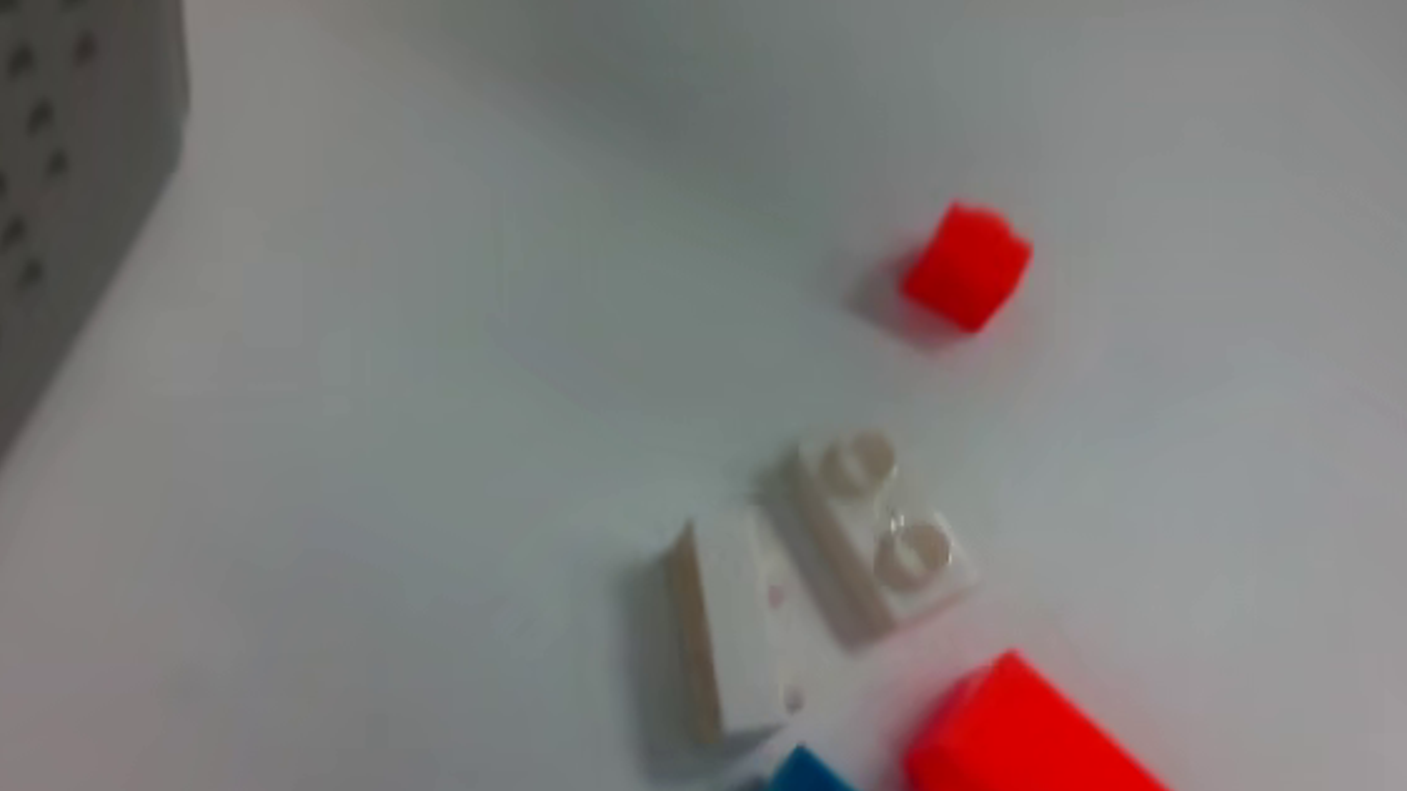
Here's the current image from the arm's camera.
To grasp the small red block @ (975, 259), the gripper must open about 0.016 metres.
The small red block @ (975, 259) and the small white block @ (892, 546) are 0.049 metres apart.
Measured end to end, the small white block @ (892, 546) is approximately 0.031 metres.
